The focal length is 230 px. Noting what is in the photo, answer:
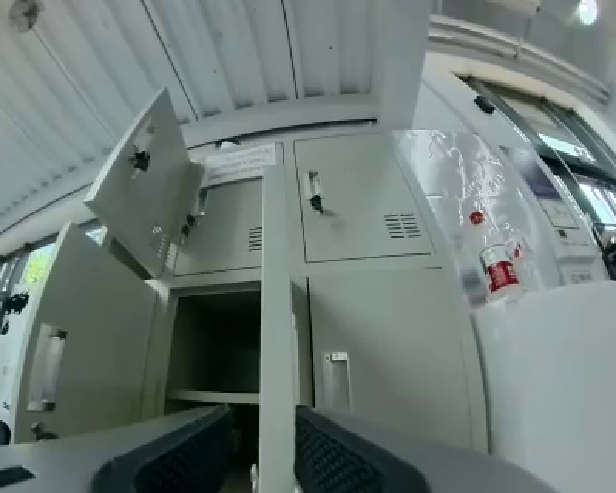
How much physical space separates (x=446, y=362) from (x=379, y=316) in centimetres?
13.8

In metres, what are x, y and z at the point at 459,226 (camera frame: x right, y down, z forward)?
(0.356, -0.057, 0.531)

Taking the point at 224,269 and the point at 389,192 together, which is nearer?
the point at 224,269

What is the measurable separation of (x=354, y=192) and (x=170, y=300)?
473mm

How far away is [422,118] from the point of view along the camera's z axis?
163.5 cm

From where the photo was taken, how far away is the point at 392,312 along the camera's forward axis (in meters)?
0.39

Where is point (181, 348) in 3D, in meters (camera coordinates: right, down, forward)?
(-0.262, 0.209, 0.410)

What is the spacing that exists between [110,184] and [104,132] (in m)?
1.88

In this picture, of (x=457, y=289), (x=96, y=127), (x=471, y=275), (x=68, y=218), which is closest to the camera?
(x=457, y=289)

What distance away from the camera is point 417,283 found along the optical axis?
419 millimetres

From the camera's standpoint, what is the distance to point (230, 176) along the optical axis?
2.014 feet

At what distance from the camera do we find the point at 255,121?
1.48 m

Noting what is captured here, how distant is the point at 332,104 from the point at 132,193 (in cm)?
153.7

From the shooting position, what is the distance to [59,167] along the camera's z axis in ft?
4.76

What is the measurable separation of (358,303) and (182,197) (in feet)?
1.71

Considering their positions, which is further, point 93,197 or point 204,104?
point 204,104

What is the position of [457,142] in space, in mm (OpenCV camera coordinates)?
(541, -382, 793)

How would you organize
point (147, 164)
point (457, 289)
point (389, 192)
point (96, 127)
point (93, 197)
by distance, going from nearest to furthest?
1. point (93, 197)
2. point (147, 164)
3. point (457, 289)
4. point (389, 192)
5. point (96, 127)

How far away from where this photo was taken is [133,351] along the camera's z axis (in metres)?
0.32

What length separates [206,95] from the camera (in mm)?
1433

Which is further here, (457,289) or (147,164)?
(457,289)

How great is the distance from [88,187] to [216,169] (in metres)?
1.82

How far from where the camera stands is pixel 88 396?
0.20 meters
